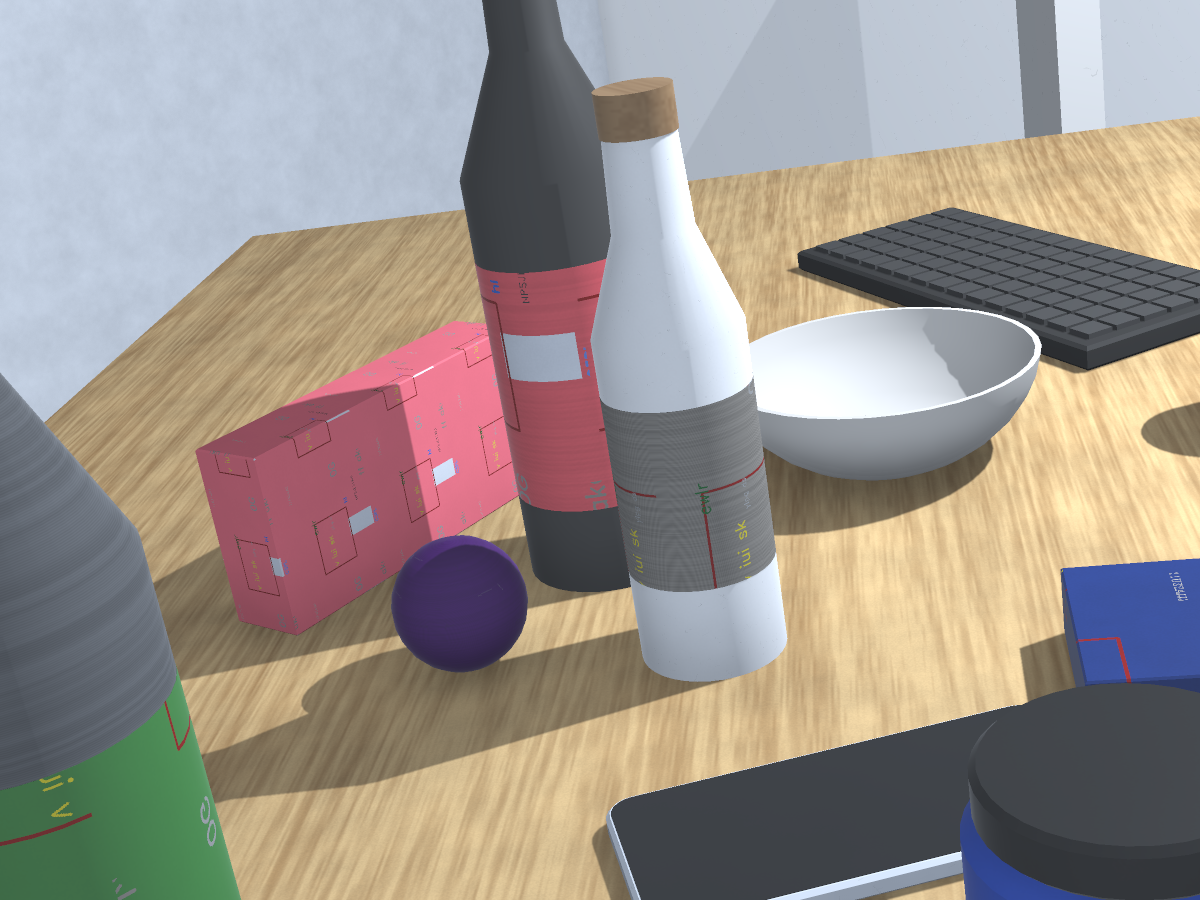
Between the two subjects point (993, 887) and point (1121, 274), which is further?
point (1121, 274)

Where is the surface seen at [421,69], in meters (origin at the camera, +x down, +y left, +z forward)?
(-0.768, 0.360, 3.497)

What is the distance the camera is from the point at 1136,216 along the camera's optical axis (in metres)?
1.188

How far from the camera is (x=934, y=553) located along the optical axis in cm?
76.0

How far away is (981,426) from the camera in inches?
31.55

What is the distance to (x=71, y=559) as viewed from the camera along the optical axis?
1.274ft

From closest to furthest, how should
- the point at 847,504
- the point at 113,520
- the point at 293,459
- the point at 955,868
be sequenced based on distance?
the point at 113,520 → the point at 955,868 → the point at 293,459 → the point at 847,504

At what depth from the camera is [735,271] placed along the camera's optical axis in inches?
47.84

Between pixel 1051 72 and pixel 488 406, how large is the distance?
1268 millimetres

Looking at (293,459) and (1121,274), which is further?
(1121,274)

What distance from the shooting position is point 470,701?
0.701 meters

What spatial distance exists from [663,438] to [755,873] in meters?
0.172

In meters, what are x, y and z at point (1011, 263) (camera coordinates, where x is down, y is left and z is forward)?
(-0.116, -0.257, 1.080)

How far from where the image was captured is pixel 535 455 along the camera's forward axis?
29.95 inches

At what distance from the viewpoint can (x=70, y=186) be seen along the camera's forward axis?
2937 millimetres

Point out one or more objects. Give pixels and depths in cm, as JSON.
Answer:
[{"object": "bottle", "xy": [679, 409], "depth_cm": 64.4}, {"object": "ball", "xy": [459, 603], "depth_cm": 69.3}]

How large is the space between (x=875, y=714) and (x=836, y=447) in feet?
0.607

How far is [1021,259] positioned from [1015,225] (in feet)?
0.260
